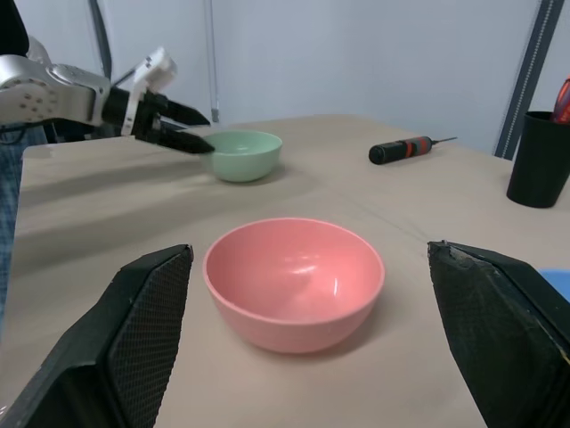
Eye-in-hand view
the spot at pixel (x=354, y=322) distance to camera - 229 mm
farther from lens, the spot at pixel (x=204, y=159) or the spot at pixel (x=453, y=320) - the spot at pixel (x=204, y=159)
the spot at pixel (x=104, y=107) depth value - 420 mm
estimated depth of the spot at pixel (x=111, y=197) - 467 mm
